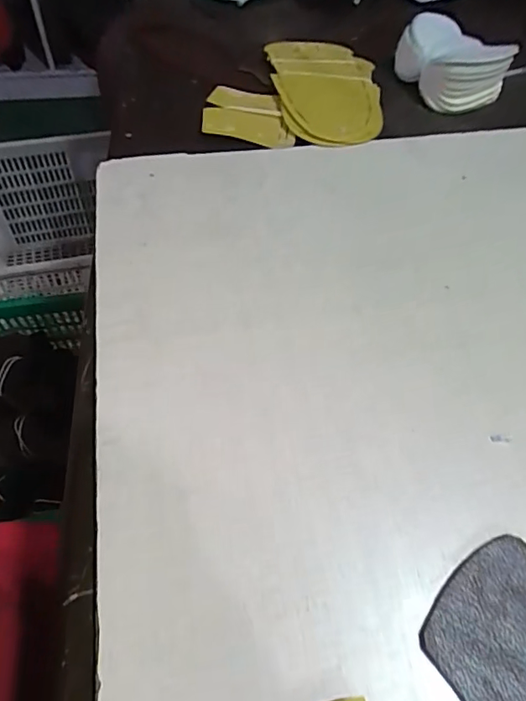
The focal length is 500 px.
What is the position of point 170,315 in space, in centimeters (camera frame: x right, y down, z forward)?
(-5.9, -2.2, 32.4)

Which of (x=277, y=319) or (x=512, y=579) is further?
(x=277, y=319)

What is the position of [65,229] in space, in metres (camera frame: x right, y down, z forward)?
(-0.551, -0.339, 1.406)

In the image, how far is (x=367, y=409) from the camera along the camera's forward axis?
0.291 meters

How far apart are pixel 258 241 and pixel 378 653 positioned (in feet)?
0.879

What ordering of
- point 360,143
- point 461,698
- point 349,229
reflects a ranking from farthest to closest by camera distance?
point 360,143, point 349,229, point 461,698

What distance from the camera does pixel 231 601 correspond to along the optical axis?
0.226 metres

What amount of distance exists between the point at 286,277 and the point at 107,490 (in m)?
0.182

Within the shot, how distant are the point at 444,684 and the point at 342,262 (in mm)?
251

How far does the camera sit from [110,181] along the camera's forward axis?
39.8 centimetres

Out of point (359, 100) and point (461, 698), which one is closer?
point (461, 698)

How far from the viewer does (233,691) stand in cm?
20.7

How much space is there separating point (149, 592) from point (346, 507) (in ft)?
0.337

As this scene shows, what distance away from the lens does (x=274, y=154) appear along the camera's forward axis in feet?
1.429

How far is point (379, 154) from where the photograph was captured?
43.6 cm

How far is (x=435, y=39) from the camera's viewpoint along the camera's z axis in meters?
0.521

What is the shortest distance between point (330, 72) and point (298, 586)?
495mm

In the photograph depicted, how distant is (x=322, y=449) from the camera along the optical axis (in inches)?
10.76

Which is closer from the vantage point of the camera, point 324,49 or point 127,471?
point 127,471

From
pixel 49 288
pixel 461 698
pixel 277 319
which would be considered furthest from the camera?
pixel 49 288

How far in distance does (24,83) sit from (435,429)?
2.182 metres

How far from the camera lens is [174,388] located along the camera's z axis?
0.294 metres

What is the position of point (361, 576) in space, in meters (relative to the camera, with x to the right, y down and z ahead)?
(0.046, 0.107, 0.236)
